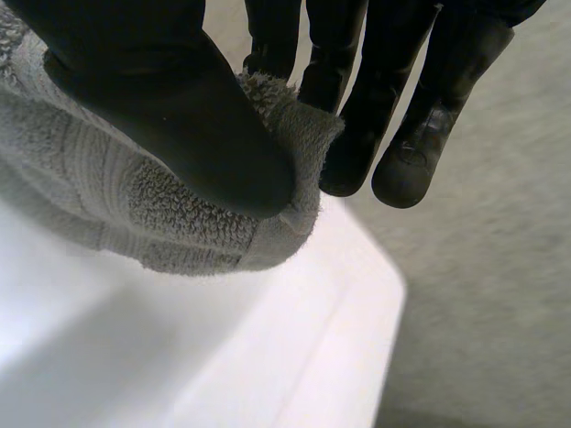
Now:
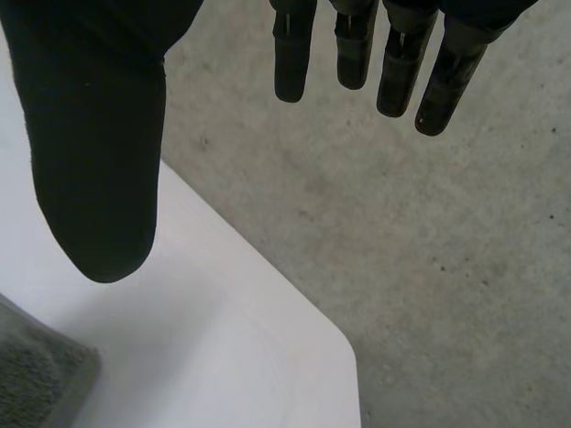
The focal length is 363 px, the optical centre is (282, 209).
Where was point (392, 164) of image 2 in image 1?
[461, 133]
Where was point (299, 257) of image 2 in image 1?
[369, 205]
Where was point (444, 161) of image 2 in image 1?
[513, 135]
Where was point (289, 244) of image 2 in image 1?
[362, 193]
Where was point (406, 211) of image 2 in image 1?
[469, 176]
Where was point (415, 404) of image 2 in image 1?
[456, 343]
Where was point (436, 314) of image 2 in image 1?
[486, 271]
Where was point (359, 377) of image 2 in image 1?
[409, 311]
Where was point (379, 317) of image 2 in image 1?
[433, 265]
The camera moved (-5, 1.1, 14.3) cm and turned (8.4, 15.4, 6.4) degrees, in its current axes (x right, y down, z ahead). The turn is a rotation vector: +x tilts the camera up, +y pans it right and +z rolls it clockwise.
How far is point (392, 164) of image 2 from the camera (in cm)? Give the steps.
Same point in image 1: (461, 133)
Lens distortion: small
With the camera's turn undone = (461, 133) rotated by (-8.4, -15.4, -6.4) degrees = (344, 179)
Shift in x = 344 - 392 = -48 px
Pixels from centre = 344 - 282 = 62 px
Depth = (focal length · move right - pixels from centre · move ahead) / shift = (363 · (-5) - 62 · 14.3) / (-48) = (-1815 - 886.6) / (-48) = -2701.6 / (-48) = 56.3 cm
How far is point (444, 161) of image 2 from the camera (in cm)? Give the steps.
Same point in image 1: (513, 135)
Lens distortion: small
With the camera's turn undone = (513, 135) rotated by (-8.4, -15.4, -6.4) degrees = (385, 178)
Shift in x = 385 - 444 = -59 px
Pixels from centre = 385 - 282 = 103 px
Depth = (focal length · move right - pixels from centre · move ahead) / shift = (363 · (-5) - 103 · 14.3) / (-59) = (-1815 - 1472.9) / (-59) = -3287.9 / (-59) = 55.7 cm
